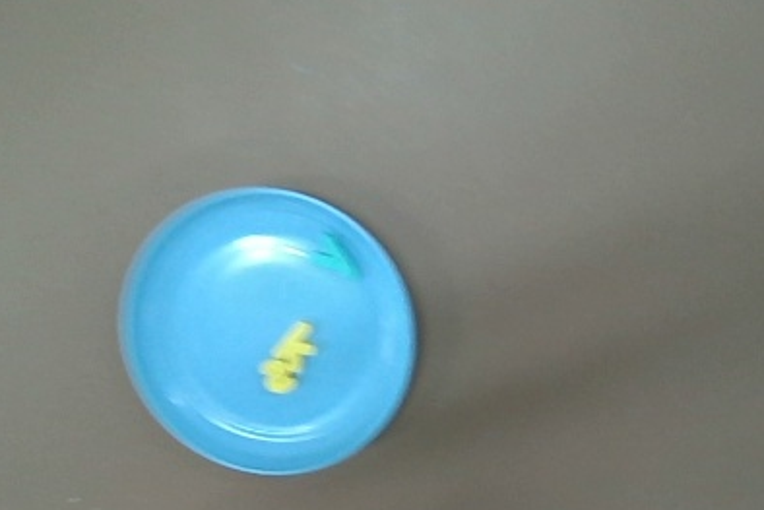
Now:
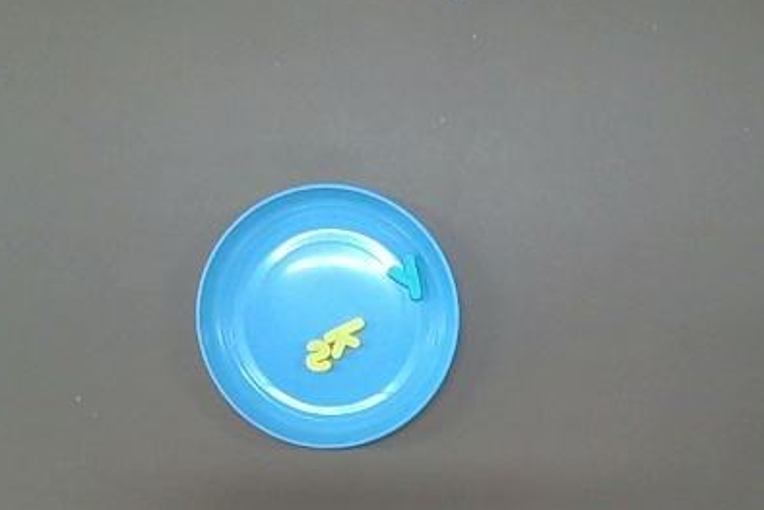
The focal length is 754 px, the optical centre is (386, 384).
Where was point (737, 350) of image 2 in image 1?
[733, 192]
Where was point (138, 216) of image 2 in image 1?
[44, 304]
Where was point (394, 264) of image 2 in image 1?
[315, 251]
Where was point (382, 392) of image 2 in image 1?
[360, 386]
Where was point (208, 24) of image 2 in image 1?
[16, 74]
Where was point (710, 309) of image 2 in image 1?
[685, 159]
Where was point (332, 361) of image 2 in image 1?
[295, 376]
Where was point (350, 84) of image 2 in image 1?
[188, 75]
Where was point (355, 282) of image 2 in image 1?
[286, 285]
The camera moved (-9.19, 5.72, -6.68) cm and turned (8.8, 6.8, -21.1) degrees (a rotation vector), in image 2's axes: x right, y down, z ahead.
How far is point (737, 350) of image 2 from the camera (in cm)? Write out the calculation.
Same point in image 1: (733, 192)
Lens distortion: small
Without the rotation = (733, 192) rotated by (-8.8, -6.8, 21.1) degrees = (649, 428)
Parallax in x = 649 - 737 = -88 px
Pixels from centre = 649 - 386 = 263 px
Depth = (focal length × move right - pixels from centre × move ahead) / parallax = (754 × (-9.19) - 263 × (-6.68)) / (-88) = (-6929.26 - (-1756.84)) / (-88) = -5172.42 / (-88) = 58.8 cm
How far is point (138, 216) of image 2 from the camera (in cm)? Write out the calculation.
Same point in image 1: (44, 304)
Lens distortion: small
Without the rotation = (44, 304) rotated by (-8.8, -6.8, 21.1) degrees = (-27, 277)
Parallax in x = -27 - 138 = -165 px
Pixels from centre = -27 - 386 = -413 px
Depth = (focal length × move right - pixels from centre × move ahead) / parallax = (754 × (-9.19) - (-413) × (-6.68)) / (-165) = (-6929.26 - 2758.84) / (-165) = -9688.1 / (-165) = 58.7 cm
